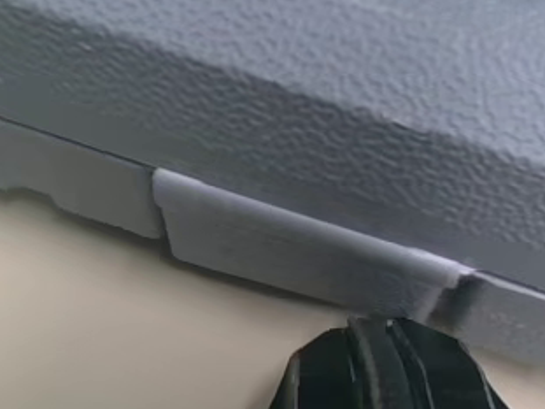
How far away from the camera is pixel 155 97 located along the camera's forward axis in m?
0.07

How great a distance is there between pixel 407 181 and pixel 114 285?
0.05 m

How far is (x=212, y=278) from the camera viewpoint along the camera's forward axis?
0.10 meters

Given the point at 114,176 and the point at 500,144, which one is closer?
the point at 500,144

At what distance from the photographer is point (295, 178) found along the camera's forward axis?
0.08m

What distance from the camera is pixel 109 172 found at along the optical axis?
0.288 ft

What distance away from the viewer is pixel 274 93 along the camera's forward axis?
0.227ft

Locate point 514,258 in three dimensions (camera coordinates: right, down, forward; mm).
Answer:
(28, 6, 78)

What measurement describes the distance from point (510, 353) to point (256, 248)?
3.7 centimetres

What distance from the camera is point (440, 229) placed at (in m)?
0.08

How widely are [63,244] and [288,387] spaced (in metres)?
0.05

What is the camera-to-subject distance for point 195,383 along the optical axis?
9.4cm

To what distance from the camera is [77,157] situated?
88mm

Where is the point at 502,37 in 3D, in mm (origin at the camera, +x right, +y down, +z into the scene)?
(24, -17, 72)

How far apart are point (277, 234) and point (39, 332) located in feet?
0.12

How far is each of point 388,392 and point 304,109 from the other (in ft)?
0.10

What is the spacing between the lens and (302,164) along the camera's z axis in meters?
0.08

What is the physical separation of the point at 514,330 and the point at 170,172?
0.05 meters

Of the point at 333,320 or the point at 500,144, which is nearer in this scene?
the point at 500,144

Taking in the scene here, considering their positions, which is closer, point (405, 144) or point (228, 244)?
point (405, 144)

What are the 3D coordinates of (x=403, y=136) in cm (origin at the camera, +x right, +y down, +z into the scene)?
(1.3, -0.7, 6.8)
